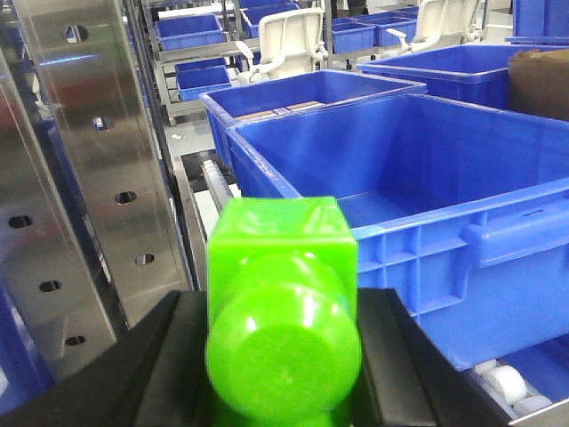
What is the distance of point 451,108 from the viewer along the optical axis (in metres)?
0.604

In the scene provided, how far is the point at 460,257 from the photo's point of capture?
0.310m

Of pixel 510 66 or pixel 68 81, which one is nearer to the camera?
pixel 68 81

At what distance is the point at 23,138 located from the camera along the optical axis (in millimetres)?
243

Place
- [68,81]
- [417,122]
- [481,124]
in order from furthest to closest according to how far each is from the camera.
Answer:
[417,122]
[481,124]
[68,81]

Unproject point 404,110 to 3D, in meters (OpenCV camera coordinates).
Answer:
(0.211, -0.132, 0.706)

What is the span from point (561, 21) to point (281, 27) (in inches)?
61.61

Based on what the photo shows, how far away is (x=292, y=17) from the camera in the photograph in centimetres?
237.5

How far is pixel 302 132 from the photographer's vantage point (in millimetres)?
677

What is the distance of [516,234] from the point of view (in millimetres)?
304

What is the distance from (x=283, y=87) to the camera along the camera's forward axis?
109.6 centimetres

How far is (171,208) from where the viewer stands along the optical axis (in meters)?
0.260

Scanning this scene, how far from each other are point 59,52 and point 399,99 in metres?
0.571

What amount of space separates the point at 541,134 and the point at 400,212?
0.731 ft

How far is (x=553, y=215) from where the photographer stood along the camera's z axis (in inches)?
12.35

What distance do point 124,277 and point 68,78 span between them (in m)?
0.131

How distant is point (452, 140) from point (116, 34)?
1.657 ft

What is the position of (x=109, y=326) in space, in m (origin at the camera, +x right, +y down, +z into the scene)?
(-0.116, 0.095, 0.314)

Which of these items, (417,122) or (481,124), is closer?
(481,124)

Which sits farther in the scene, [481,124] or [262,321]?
[481,124]

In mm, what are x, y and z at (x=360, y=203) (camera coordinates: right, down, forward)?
(141, 16, 702)

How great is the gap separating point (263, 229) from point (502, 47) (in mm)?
1171

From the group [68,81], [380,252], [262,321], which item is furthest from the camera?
[380,252]
